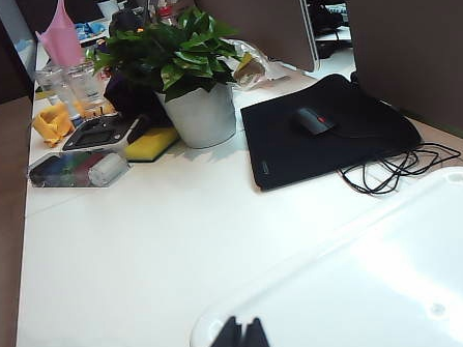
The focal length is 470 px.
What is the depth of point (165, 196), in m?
0.834
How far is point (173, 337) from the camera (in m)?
0.536
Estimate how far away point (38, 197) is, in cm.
94.5
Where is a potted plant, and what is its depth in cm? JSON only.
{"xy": [178, 59], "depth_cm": 83.5}
